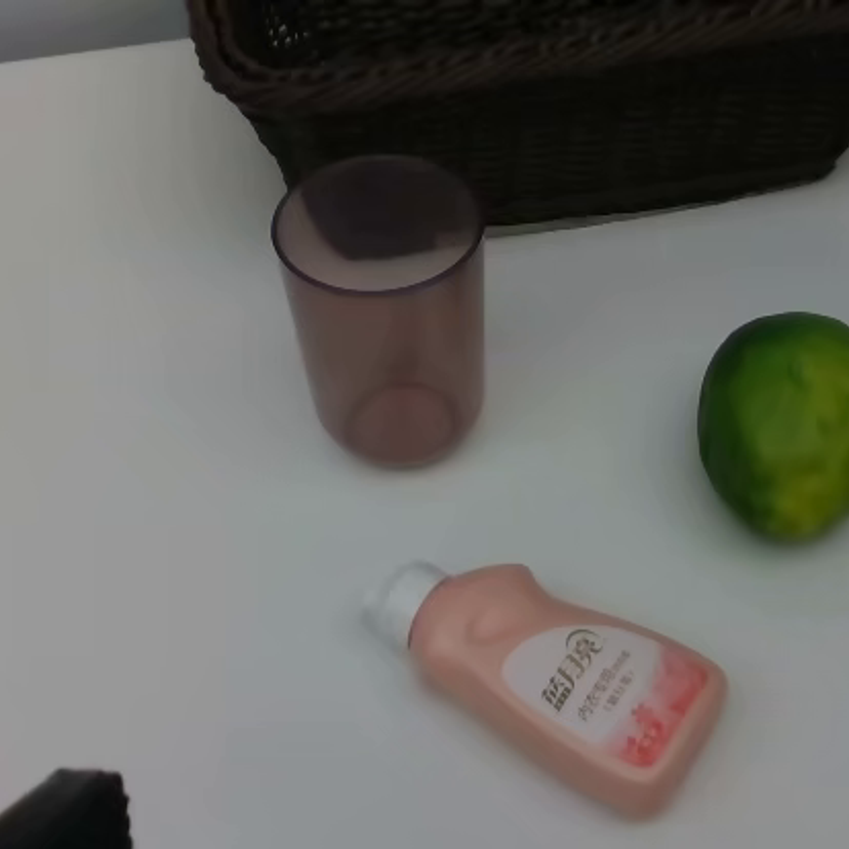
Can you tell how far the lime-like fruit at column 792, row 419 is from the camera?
40.8 centimetres
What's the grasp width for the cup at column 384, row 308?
6.3 centimetres
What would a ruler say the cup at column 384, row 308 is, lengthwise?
10.9 centimetres
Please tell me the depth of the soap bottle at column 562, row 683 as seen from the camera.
37.6 centimetres
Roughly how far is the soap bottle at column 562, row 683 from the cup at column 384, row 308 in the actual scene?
12.9 centimetres
